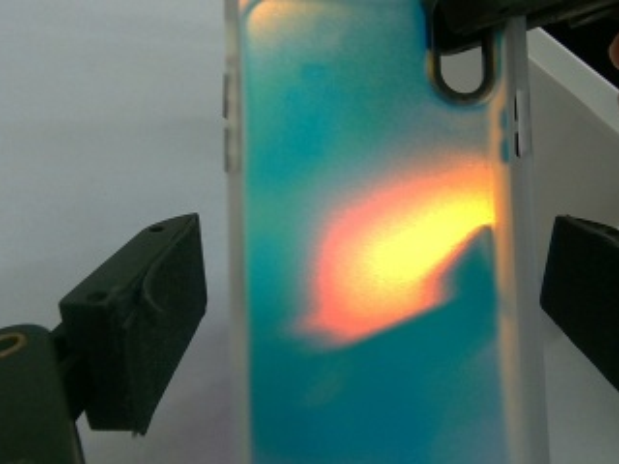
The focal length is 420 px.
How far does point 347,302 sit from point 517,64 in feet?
0.254

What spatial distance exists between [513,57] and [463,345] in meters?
0.075

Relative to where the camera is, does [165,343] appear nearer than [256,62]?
Yes

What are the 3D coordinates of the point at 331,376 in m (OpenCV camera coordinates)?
(0.004, 0.028, 0.081)

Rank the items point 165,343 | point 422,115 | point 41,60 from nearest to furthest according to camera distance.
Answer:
point 165,343 → point 422,115 → point 41,60

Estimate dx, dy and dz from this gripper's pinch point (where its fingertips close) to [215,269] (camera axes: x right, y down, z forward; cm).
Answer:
(-5.4, 1.4, 6.5)

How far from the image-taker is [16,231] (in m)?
0.154

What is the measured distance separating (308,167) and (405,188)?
2.3cm

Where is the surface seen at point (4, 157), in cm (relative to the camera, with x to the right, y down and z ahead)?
(-12.1, -3.0, 17.2)

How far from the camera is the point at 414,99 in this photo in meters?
0.105

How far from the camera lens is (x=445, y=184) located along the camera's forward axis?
90 millimetres

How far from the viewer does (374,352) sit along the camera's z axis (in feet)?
0.269

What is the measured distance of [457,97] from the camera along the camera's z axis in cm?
10.5

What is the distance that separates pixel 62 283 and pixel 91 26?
17.4cm

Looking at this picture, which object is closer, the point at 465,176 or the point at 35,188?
the point at 465,176

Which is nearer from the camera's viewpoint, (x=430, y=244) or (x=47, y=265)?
(x=430, y=244)

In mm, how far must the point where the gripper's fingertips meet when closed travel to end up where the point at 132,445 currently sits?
93

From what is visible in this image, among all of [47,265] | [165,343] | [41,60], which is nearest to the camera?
[165,343]

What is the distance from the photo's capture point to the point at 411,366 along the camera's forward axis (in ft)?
0.266

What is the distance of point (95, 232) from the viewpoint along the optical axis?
0.166m

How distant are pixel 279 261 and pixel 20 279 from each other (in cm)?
10.7

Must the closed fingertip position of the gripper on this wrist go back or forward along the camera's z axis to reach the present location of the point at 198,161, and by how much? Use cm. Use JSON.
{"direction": "forward", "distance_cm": 10.1}

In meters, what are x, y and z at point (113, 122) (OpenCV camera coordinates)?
(-0.094, -0.053, 0.206)

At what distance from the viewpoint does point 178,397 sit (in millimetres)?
140

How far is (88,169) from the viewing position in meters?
0.184

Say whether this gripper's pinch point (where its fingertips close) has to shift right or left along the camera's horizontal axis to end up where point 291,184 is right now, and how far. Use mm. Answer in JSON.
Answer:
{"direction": "left", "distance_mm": 20}
